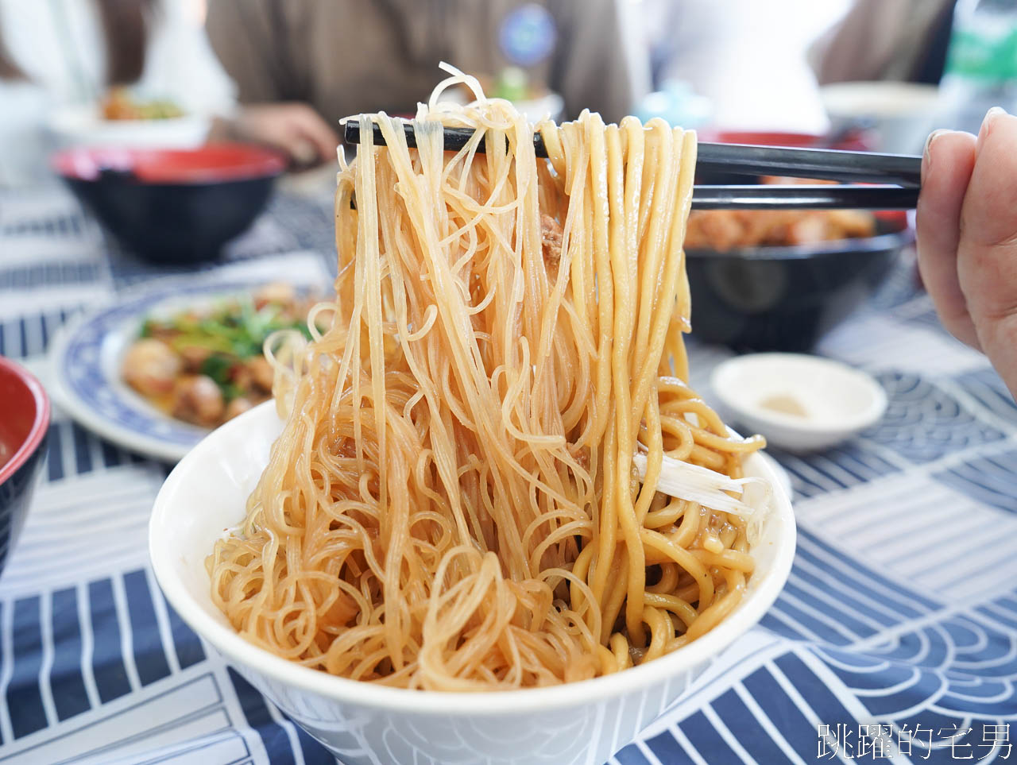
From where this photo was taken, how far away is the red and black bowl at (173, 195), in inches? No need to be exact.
20
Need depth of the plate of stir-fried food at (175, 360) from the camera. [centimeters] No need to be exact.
40
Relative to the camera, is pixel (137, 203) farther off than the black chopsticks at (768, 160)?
yes
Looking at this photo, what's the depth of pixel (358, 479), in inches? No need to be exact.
10
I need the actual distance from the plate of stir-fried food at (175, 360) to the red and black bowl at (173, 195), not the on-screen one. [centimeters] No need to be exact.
14
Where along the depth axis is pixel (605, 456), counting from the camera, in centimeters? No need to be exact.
24
